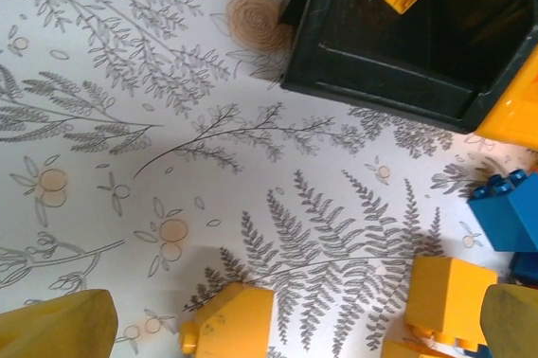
Operator: Suppose the picture is shown in a mirror. Does the blue brick at (515, 211) then appear on the left?
Robot: yes
Operator: Would a right-to-left scan of this photo reach the yellow lego at (231, 325) before the blue brick at (515, 211)?
Robot: no
Operator: Would a line sliding down from the top of the photo reach the yellow lego at (231, 325) before the blue brick at (515, 211)?
Robot: no
Operator: Discarding the one that sits lower in the picture, which of the blue brick at (515, 211) or the yellow lego at (231, 325) is kept?
Robot: the blue brick
